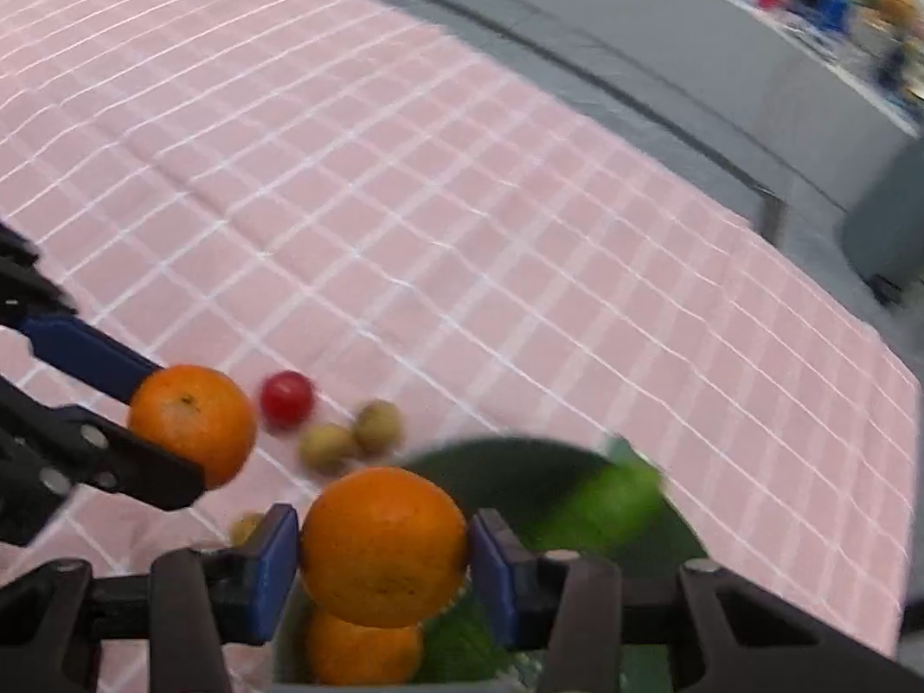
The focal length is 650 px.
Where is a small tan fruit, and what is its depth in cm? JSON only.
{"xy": [378, 430], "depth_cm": 31.6}
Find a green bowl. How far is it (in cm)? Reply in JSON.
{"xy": [522, 477], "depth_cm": 26.6}
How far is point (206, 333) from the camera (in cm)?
34.9
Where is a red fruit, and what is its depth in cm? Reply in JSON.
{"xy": [287, 394], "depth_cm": 31.5}
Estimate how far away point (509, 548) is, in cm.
11.5
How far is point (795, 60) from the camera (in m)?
1.193
